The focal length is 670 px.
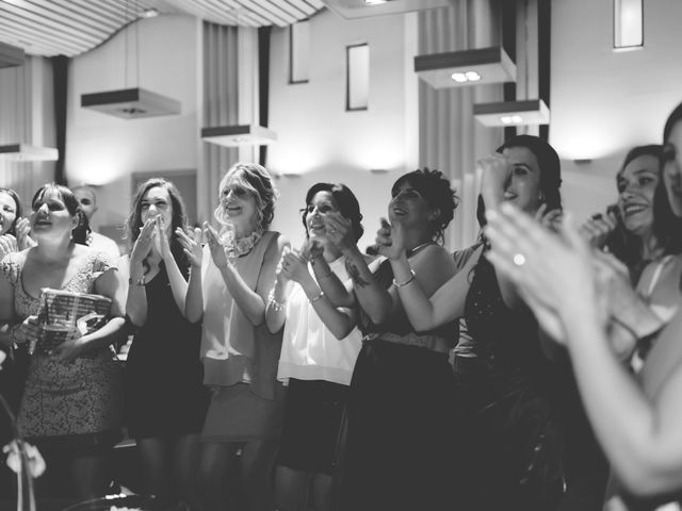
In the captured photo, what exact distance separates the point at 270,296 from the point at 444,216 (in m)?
0.73

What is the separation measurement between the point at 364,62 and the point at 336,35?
0.49 meters

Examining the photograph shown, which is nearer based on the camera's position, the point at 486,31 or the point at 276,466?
the point at 276,466

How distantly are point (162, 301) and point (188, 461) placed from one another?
0.64 meters

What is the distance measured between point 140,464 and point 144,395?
0.93 feet

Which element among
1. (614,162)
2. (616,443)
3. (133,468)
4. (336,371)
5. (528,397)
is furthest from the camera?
(614,162)

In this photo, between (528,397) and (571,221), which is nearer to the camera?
(571,221)

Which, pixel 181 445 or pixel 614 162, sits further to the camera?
pixel 614 162

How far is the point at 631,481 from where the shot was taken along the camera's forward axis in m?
0.78

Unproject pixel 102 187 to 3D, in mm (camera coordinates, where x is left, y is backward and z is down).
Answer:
(3379, -9570, -960)

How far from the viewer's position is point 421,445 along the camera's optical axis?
2066mm

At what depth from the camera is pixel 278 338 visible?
267 centimetres

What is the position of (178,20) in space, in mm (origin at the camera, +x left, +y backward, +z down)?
(2202, -9141, -3184)

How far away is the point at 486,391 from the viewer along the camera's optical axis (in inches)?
74.1

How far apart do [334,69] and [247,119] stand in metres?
1.28

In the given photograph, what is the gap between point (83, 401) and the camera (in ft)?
8.49

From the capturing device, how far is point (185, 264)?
288cm

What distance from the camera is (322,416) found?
97.1 inches

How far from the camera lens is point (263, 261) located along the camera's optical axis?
271 centimetres

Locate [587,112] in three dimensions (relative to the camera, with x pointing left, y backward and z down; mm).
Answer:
(-2574, -7039, -1495)

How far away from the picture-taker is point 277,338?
2.67 metres

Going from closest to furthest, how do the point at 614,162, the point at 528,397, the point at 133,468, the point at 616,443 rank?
the point at 616,443 → the point at 528,397 → the point at 133,468 → the point at 614,162

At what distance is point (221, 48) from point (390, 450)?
24.7 feet
